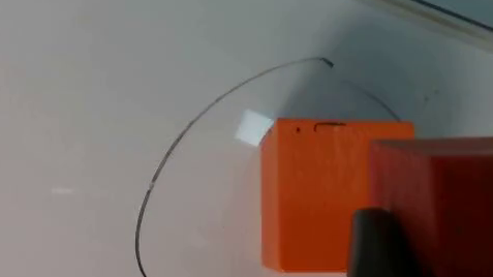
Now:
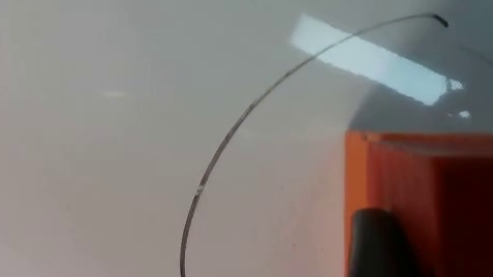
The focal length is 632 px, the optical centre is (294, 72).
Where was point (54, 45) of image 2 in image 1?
[42, 79]
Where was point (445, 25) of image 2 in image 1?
[331, 65]
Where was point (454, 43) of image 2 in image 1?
[338, 78]
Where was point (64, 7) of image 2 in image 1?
[51, 52]
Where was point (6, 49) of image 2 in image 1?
[5, 82]
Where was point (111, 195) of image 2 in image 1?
[81, 192]
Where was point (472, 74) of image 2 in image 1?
[352, 100]
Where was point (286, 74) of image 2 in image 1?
[217, 100]
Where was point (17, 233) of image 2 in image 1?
[5, 221]
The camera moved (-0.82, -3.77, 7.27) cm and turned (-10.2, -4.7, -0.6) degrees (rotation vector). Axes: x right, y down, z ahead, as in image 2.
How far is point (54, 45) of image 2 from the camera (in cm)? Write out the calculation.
In image 1: (42, 79)
Lens distortion: small
With the camera's turn undone = (42, 79) rotated by (10.2, 4.7, 0.6) degrees = (98, -35)
Disparity in y = -35 - 45 = -80 px
Pixels from centre = -35 - 72 = -107 px
Depth = (focal length * move down - pixels from centre * move ahead) / disparity = (632 * (-3.77) - (-107) * 7.27) / (-80) = (-2382.64 - (-777.89)) / (-80) = -1604.75 / (-80) = 20.1 cm
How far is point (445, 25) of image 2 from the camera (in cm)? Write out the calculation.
In image 1: (331, 65)
Lens distortion: small
With the camera's turn undone = (331, 65) rotated by (10.2, 4.7, 0.6) degrees = (385, -49)
Disparity in y = -49 - 25 = -74 px
Pixels from centre = -49 - 72 = -121 px
Depth = (focal length * move down - pixels from centre * move ahead) / disparity = (632 * (-3.77) - (-121) * 7.27) / (-74) = (-2382.64 - (-879.67)) / (-74) = -1502.97 / (-74) = 20.3 cm
